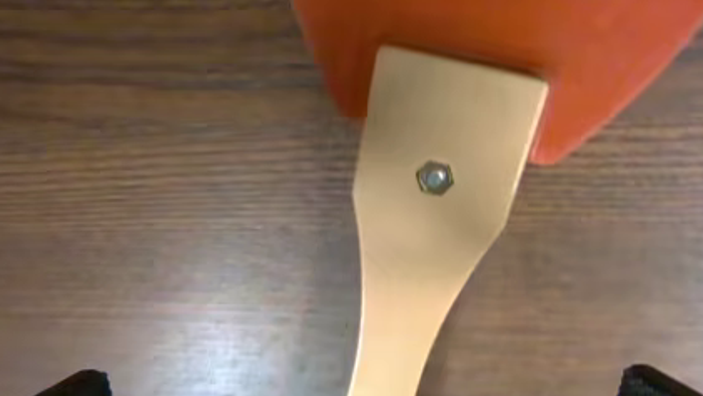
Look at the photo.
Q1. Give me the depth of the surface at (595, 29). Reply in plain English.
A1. Relative to the camera, the surface at (595, 29) sits at a depth of 10.2cm.

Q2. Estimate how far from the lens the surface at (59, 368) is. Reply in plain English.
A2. Seen from the camera, the surface at (59, 368) lies at a depth of 18.7cm.

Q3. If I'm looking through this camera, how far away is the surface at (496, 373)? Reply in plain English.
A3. From the lens, the surface at (496, 373) is about 14.8cm away.

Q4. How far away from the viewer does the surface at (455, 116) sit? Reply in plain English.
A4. Seen from the camera, the surface at (455, 116) lies at a depth of 10.9cm.

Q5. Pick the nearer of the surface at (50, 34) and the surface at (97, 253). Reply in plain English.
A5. Looking at the surface at (50, 34) and the surface at (97, 253), what sits nearer the lens is the surface at (50, 34).

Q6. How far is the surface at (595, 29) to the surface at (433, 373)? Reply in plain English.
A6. The actual distance between the surface at (595, 29) and the surface at (433, 373) is close to 9.9cm.

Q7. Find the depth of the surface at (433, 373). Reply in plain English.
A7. The surface at (433, 373) appears at a camera distance of 15.3cm.

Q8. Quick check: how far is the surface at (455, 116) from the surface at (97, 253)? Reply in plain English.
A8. The actual distance between the surface at (455, 116) and the surface at (97, 253) is close to 11.6cm.

